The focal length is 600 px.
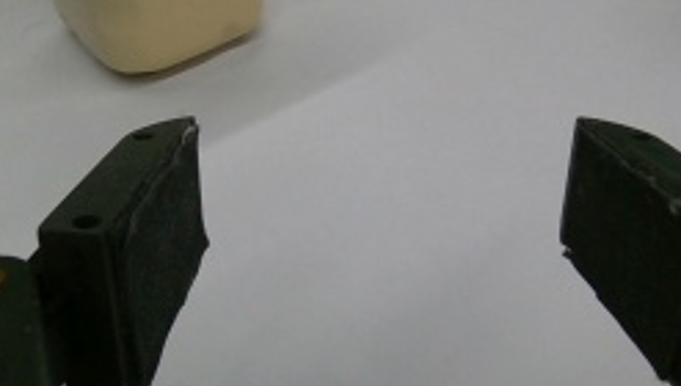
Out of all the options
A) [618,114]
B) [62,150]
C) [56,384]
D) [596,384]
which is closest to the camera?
[56,384]

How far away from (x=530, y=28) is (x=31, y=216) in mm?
247

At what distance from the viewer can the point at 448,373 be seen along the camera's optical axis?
17.8cm

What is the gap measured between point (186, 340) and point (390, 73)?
15.4 centimetres

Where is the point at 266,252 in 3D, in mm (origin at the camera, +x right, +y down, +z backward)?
(-25, 20, -206)

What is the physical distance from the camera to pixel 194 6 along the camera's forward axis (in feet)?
0.830

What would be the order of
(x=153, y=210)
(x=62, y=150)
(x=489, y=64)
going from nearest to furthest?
(x=153, y=210), (x=62, y=150), (x=489, y=64)

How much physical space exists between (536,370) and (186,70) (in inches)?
7.66

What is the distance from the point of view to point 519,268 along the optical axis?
20.3cm

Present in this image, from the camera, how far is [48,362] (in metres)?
0.062

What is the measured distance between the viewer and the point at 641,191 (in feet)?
0.272

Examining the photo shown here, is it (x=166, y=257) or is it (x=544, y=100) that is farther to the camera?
(x=544, y=100)

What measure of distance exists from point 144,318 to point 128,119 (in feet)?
0.612

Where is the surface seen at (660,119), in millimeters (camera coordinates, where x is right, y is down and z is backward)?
(140, -32, -259)

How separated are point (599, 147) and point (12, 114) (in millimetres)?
241

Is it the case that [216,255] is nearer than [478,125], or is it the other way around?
[216,255]

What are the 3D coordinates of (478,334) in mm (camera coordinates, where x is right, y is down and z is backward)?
(42, 43, -186)

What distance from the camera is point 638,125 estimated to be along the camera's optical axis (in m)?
0.256

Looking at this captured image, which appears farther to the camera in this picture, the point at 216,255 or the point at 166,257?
the point at 216,255

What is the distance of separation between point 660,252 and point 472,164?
159 mm

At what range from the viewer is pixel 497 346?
0.184 metres

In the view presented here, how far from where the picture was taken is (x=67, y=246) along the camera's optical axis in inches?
2.86

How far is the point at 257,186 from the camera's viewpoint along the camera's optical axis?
0.742ft
